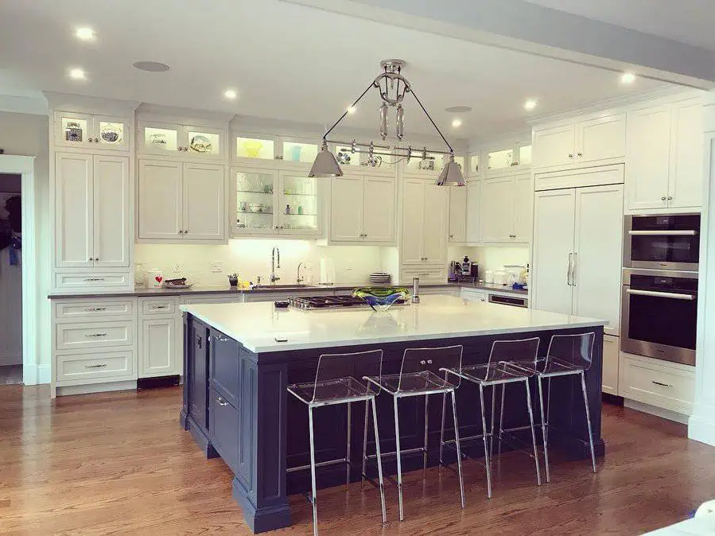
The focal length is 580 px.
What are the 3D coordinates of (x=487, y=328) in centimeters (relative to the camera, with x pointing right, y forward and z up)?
(77, 344, -36)

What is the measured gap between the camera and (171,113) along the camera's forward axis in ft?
18.7

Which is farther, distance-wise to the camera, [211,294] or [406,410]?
[211,294]

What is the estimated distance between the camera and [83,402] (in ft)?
16.6

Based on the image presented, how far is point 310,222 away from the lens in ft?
21.6

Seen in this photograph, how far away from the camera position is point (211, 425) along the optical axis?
374 centimetres

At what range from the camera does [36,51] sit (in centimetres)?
404

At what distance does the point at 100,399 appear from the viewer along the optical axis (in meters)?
5.16

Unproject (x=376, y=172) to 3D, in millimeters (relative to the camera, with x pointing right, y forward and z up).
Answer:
(223, 6801, 1112)

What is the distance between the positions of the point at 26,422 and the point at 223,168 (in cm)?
293

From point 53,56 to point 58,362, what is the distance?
2623 mm

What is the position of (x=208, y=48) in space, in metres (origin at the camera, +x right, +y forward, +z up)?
(-1.00, 3.89, 1.47)

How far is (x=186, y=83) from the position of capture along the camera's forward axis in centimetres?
477

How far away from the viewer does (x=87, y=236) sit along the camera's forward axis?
212 inches

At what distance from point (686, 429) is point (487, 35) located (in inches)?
134

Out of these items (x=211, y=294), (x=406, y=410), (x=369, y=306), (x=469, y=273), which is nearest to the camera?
(x=406, y=410)

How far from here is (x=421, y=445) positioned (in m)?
3.62

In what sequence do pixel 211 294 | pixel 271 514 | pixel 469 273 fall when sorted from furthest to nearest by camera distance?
pixel 469 273 > pixel 211 294 > pixel 271 514

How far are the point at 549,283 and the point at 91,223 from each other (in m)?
4.39

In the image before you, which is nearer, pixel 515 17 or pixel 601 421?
pixel 515 17

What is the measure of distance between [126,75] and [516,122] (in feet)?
12.6

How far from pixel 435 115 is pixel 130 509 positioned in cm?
440

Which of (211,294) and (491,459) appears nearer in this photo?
(491,459)
